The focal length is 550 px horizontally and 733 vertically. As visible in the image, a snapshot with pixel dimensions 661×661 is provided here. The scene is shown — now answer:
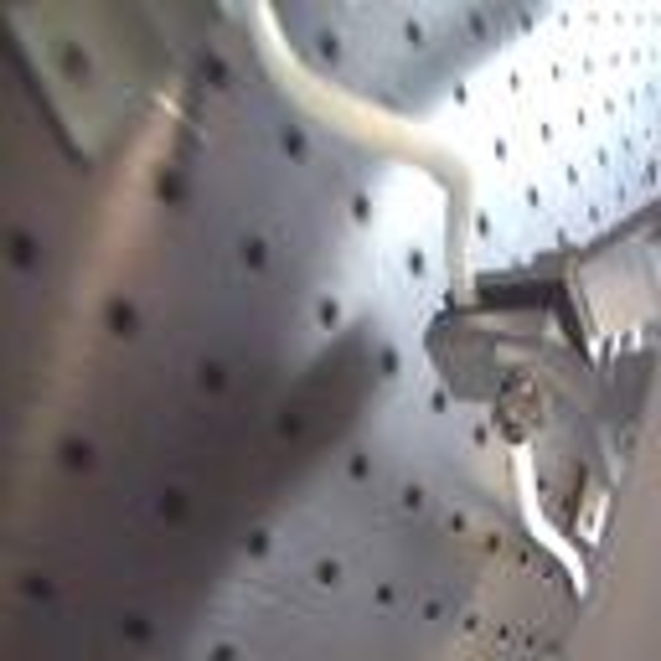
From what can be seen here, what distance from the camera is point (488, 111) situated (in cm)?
18.4

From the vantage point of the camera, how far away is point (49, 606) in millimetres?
102

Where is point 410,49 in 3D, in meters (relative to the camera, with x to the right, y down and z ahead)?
(0.024, -0.067, 0.161)

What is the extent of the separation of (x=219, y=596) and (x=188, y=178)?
7.6 centimetres

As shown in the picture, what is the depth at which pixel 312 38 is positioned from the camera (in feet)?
0.457

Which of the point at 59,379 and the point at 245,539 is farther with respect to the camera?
the point at 245,539

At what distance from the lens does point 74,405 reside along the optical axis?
0.347 feet

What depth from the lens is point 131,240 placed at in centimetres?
11.3

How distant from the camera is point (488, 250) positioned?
0.184 meters

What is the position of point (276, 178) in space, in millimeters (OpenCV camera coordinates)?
(-15, -30, 134)

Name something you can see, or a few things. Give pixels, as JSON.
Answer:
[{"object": "cable", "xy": [389, 131]}]

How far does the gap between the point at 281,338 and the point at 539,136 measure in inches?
5.23

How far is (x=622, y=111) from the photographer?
255 mm

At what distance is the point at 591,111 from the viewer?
23.3 cm

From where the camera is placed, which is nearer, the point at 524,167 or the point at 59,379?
the point at 59,379

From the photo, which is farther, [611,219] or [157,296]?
[611,219]

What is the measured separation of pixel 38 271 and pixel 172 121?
0.130ft

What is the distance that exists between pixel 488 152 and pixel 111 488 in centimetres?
14.7
